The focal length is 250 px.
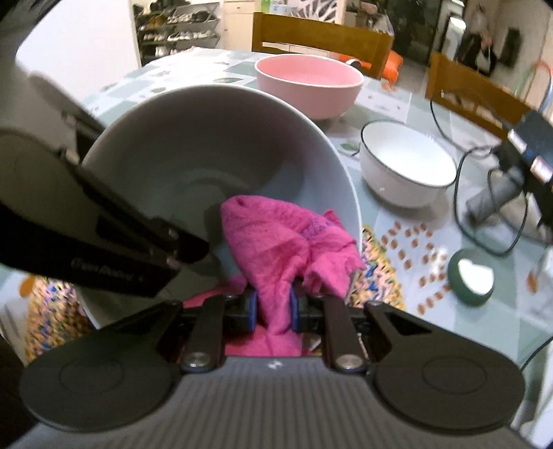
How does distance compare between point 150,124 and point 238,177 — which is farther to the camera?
point 238,177

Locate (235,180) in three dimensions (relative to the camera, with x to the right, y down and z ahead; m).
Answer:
(-0.023, -0.026, 0.154)

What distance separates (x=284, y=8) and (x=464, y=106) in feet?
7.807

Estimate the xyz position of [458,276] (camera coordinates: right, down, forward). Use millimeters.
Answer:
(170, 49, 188)

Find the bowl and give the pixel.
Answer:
(194,155)

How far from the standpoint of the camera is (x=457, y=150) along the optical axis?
355 millimetres

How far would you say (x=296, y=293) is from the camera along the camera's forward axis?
10.9 centimetres

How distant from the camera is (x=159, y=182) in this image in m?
0.146

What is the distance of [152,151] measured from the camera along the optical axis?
0.422 ft

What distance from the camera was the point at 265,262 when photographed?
4.77 inches

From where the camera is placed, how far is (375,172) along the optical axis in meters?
0.225

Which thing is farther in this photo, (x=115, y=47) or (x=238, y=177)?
(x=115, y=47)

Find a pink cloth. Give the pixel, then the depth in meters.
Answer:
(272,238), 0.125 meters

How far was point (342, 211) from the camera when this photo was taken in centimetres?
13.6

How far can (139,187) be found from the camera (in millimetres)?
136

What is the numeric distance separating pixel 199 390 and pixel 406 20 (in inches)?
205.71

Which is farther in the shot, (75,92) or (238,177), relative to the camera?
(75,92)

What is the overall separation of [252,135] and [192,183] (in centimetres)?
5.0

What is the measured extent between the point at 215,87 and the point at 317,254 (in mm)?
95
